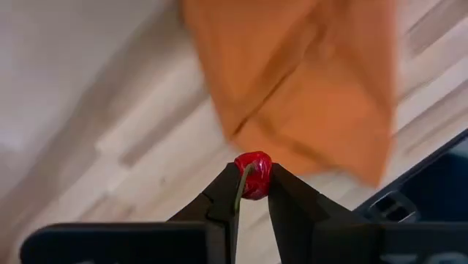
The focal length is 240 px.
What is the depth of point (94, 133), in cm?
23.0
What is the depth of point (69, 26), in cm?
18.5
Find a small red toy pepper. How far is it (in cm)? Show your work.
Location: (256, 189)
Edge pixels: (251, 152), (261, 198)
Span in the image = √((261 − 251)² + (198 − 152)²) = 47 px
Real span ≈ 2.0 cm
Depth = focal length × real span / span in the image = 240 × 2.0 / 47 = 10.2 cm
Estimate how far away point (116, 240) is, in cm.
3.4
